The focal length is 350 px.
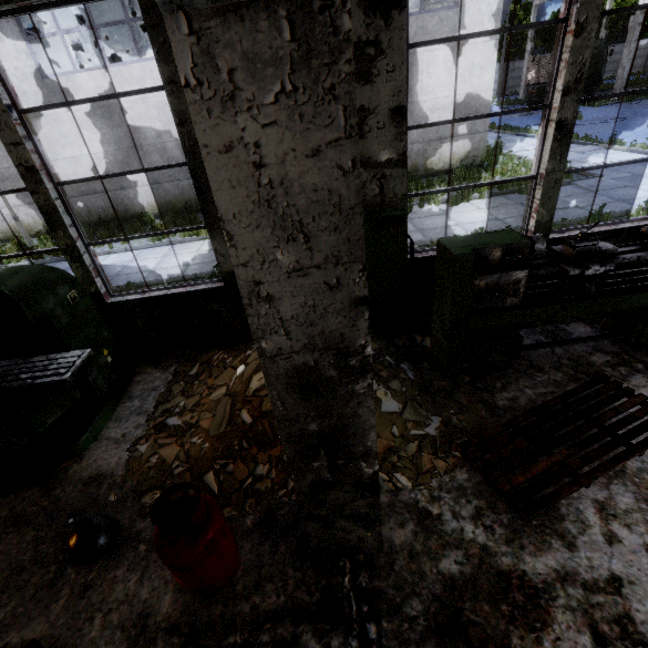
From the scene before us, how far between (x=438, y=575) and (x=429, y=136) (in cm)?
1415

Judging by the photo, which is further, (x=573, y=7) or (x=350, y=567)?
(x=573, y=7)

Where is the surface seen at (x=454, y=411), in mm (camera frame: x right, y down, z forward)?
(1413, 956, 3883)

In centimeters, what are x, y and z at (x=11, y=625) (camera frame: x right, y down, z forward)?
(-240, 232, 260)

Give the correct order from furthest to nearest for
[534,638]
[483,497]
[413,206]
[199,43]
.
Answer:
[413,206]
[483,497]
[534,638]
[199,43]

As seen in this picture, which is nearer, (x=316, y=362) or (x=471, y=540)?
(x=316, y=362)

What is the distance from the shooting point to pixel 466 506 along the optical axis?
3.01 meters

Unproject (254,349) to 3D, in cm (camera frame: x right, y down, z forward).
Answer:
(-95, 35, 472)

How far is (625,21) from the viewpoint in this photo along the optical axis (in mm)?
49317

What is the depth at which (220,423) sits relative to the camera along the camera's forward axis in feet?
12.7

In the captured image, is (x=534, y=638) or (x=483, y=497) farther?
(x=483, y=497)

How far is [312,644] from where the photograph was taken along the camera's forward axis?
2334 millimetres

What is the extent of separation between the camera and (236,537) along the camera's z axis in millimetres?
2984

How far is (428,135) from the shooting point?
13309 mm

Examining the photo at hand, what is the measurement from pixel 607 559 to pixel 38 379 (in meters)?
5.08

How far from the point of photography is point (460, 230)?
28.8ft

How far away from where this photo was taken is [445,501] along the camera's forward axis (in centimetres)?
306

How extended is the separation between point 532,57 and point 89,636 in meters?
38.3

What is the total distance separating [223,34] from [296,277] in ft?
2.67

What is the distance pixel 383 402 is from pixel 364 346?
7.13 feet

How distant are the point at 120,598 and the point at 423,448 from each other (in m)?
2.86

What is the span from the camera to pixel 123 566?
2.88m

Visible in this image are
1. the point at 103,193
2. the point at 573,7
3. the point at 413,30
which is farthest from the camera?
the point at 103,193
